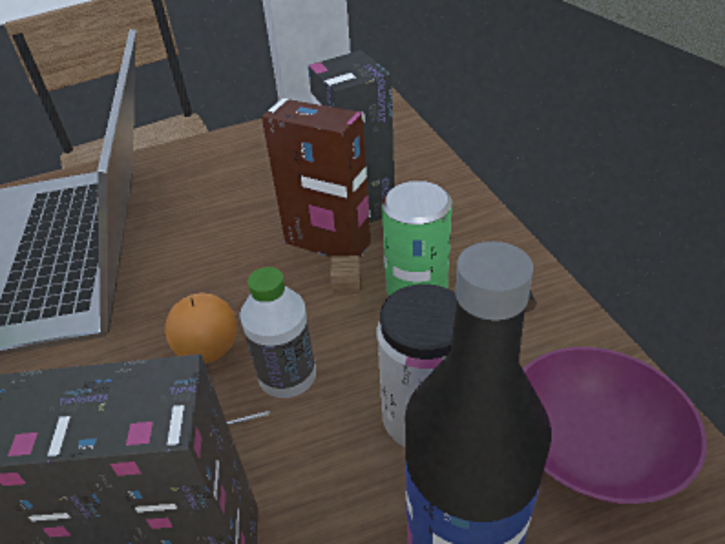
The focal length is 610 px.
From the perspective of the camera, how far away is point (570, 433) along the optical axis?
535mm

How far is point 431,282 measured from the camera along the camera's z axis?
625mm

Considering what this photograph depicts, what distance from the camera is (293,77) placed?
166.9cm

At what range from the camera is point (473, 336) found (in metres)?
0.270

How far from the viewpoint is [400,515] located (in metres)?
0.492

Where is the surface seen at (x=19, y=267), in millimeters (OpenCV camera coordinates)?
(-425, -6, 721)

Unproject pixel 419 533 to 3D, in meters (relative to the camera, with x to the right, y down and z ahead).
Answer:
(0.034, 0.161, 0.383)

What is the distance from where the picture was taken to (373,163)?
706mm

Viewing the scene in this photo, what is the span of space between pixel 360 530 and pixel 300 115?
1.283 ft

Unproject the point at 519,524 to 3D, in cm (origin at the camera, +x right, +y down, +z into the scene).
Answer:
(8.6, 14.0, 35.2)

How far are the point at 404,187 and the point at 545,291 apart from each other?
0.624ft

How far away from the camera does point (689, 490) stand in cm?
50.0

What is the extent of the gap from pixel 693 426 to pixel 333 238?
1.252 ft

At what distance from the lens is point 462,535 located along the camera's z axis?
348 mm

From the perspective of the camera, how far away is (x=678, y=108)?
2578 mm
